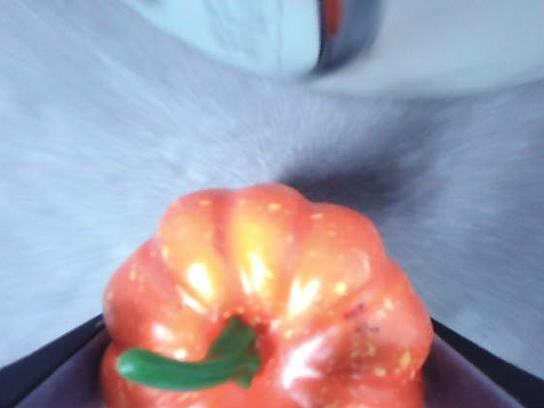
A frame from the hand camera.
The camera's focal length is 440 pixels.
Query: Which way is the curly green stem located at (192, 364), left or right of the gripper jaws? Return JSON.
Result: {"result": "left"}
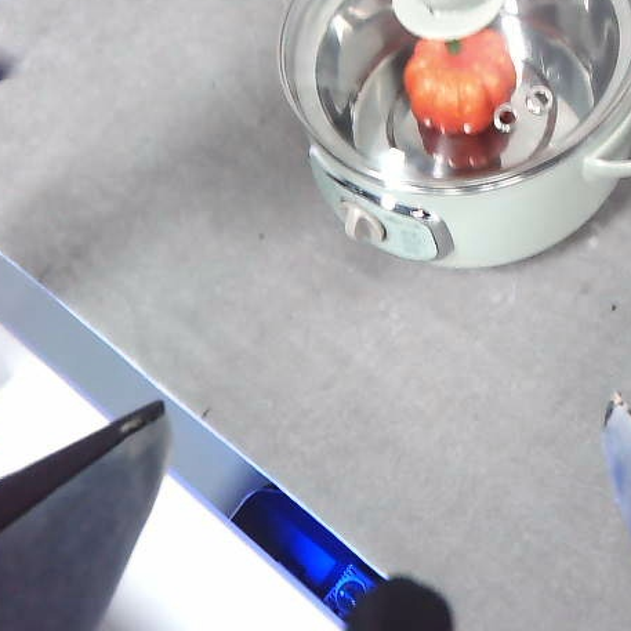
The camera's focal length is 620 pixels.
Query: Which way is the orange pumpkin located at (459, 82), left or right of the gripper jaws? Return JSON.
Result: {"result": "right"}
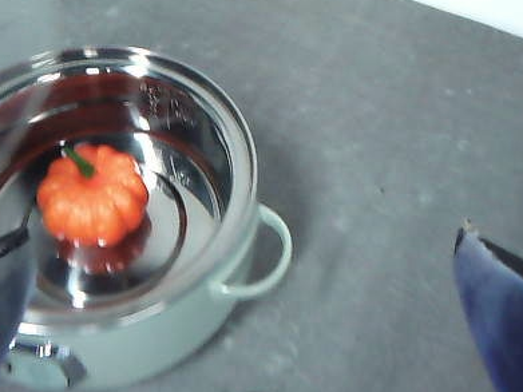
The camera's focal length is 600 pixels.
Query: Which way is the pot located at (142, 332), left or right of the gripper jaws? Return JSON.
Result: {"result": "left"}
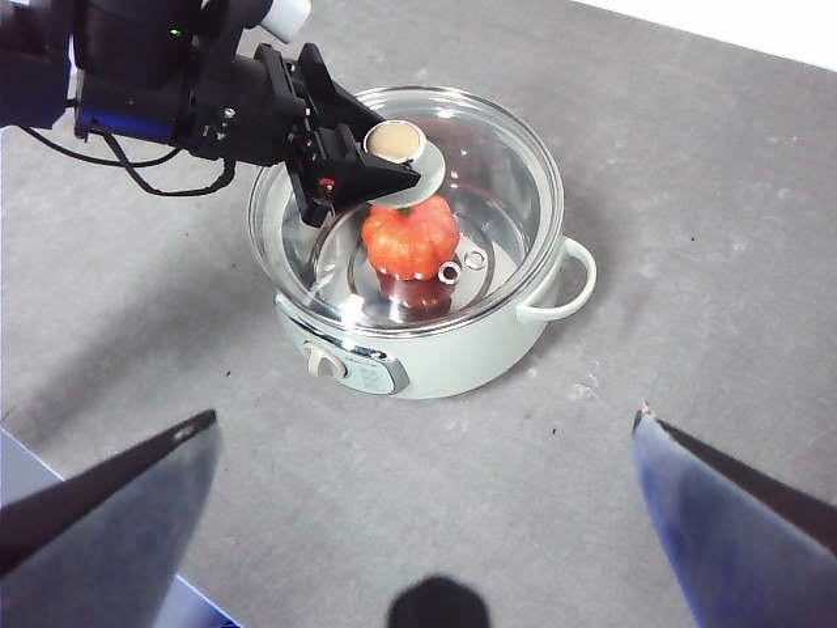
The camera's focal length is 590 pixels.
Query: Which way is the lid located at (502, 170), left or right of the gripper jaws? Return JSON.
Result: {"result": "right"}
